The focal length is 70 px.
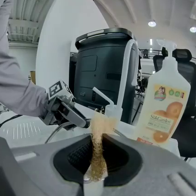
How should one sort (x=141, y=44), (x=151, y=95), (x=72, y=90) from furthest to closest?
(x=141, y=44) > (x=72, y=90) > (x=151, y=95)

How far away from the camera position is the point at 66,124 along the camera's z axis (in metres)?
0.219

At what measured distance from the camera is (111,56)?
42.1cm

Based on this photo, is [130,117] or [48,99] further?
[130,117]

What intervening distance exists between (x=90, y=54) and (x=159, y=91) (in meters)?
0.524

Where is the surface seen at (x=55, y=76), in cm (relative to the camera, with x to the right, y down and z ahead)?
(-32.0, -16.3, 47.1)

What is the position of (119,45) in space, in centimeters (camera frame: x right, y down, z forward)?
(14.0, -35.0, 38.6)

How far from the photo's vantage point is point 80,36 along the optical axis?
0.433 metres

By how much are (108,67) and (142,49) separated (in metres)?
6.056

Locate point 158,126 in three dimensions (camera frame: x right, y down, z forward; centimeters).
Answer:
(13.5, 6.5, 11.9)

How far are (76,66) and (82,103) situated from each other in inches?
13.26

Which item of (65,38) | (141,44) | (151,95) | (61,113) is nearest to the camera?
(151,95)

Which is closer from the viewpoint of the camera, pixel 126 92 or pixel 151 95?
pixel 151 95

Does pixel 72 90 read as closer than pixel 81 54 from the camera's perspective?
No

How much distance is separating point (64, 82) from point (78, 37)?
38.3cm

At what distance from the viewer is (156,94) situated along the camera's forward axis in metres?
0.117

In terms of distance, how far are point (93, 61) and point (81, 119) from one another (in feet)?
1.458

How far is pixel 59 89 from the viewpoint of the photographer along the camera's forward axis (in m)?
0.217

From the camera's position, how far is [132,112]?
0.520 m

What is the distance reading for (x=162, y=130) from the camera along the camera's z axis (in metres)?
0.112

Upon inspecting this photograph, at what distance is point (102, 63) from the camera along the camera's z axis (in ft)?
1.487

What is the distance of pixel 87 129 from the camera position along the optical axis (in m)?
0.271

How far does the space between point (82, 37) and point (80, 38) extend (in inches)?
0.82
